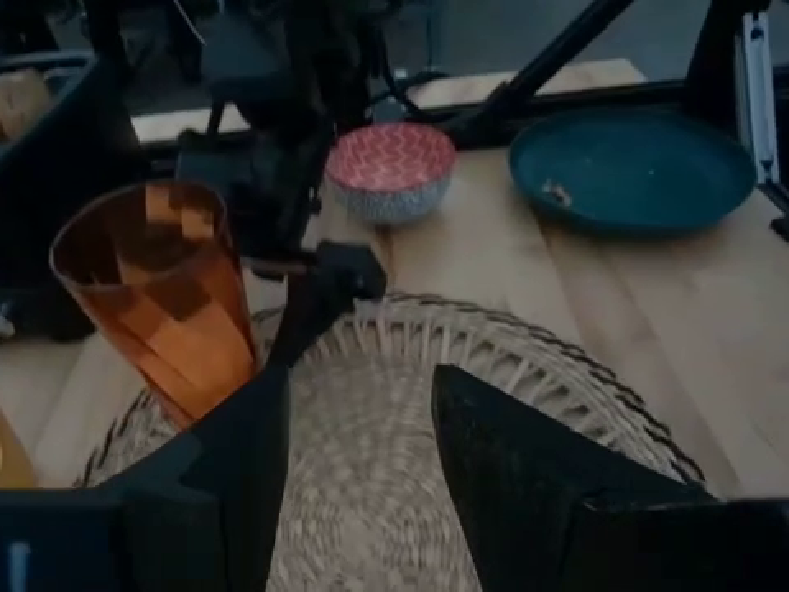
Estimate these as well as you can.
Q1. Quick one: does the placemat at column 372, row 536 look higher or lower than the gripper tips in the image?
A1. lower

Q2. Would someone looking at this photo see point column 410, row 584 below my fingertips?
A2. yes

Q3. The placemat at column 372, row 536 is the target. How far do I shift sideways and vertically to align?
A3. right by 1.7 centimeters and down by 17.0 centimeters

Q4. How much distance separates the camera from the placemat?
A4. 29.8 centimeters

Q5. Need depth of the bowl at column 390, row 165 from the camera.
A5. 52.7 centimeters

